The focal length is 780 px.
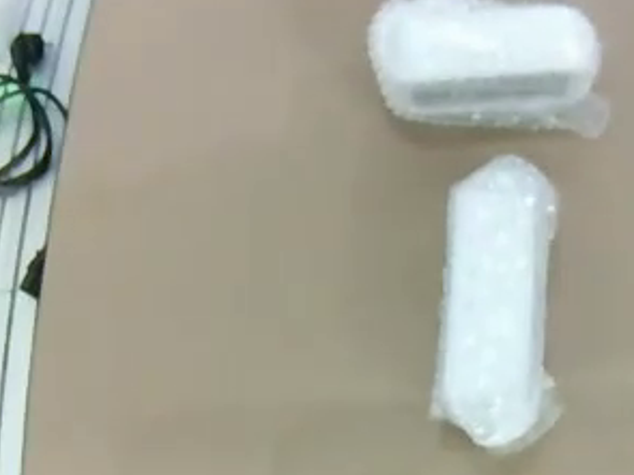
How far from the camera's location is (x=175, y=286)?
21.77 inches

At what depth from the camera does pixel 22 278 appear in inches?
27.86

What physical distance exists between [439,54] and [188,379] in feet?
0.896

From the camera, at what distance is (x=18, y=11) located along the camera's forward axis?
0.897 metres

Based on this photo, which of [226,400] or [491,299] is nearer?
[491,299]

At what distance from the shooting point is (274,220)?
22.14 inches

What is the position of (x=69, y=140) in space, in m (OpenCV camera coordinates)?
(-0.204, -0.083, 0.627)

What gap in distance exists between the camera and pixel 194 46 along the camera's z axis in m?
0.646

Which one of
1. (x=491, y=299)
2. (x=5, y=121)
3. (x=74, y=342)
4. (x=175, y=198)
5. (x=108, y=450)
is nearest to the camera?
(x=491, y=299)

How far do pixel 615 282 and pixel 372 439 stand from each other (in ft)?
0.637

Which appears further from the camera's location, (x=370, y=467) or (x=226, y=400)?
(x=226, y=400)

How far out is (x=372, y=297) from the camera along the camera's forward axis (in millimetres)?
525

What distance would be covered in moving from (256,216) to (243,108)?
0.096 metres

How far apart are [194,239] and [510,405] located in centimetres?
26.8

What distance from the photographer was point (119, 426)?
51.6cm

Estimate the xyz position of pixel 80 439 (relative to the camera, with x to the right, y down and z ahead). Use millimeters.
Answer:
(-166, 136, 516)

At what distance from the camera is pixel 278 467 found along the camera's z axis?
1.595ft

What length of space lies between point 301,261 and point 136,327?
0.126m

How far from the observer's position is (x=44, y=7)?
89.5 cm

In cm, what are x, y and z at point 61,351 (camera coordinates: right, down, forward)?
(-18.7, 7.9, 54.7)

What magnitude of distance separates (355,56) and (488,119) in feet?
0.401

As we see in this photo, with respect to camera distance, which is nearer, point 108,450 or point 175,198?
point 108,450

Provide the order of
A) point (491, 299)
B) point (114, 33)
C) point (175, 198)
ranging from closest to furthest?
1. point (491, 299)
2. point (175, 198)
3. point (114, 33)
